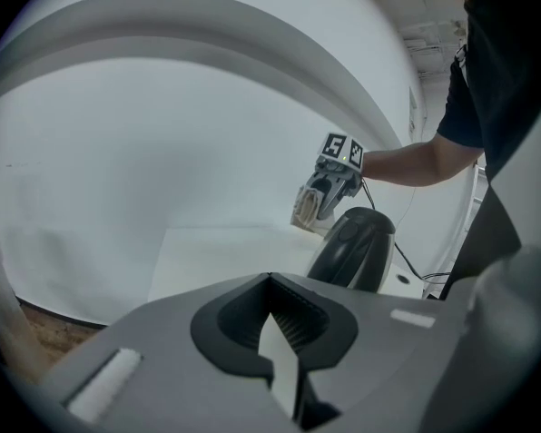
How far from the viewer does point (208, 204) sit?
1.488ft

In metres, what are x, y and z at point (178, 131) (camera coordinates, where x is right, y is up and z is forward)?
(-0.277, 0.253, 0.322)

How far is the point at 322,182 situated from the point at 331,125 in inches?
18.23

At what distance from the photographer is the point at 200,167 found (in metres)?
0.395

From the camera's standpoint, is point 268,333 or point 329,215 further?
point 329,215

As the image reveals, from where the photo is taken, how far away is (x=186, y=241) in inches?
15.27

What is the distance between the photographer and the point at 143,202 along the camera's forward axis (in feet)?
1.148

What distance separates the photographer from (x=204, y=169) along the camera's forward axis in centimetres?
40.4

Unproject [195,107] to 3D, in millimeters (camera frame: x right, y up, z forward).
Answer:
(-228, 327, 314)

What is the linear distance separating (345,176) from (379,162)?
13.4 cm

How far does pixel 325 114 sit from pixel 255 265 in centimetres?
68.6

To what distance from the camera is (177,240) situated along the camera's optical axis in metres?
0.383

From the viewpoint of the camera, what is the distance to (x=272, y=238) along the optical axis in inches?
20.63

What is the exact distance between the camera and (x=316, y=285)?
83 mm

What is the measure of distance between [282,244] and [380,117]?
85.6 centimetres

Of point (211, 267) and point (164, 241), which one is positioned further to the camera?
point (164, 241)

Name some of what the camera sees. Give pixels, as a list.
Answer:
- kettle [353, 250]

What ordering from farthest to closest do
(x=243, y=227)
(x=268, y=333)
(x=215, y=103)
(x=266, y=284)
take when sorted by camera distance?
(x=243, y=227)
(x=215, y=103)
(x=268, y=333)
(x=266, y=284)
